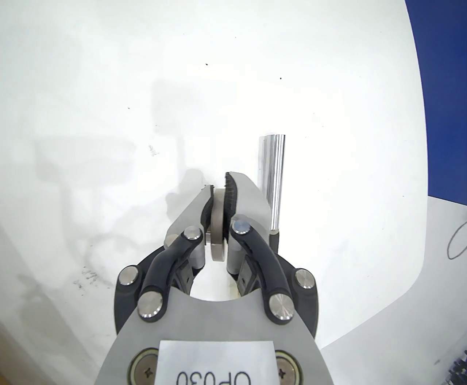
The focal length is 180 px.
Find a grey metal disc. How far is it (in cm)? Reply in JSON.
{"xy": [219, 226], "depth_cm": 10.0}
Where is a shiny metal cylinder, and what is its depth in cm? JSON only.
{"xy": [271, 178], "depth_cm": 15.9}
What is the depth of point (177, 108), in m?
0.14
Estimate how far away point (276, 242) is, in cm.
16.5
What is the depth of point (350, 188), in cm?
18.8
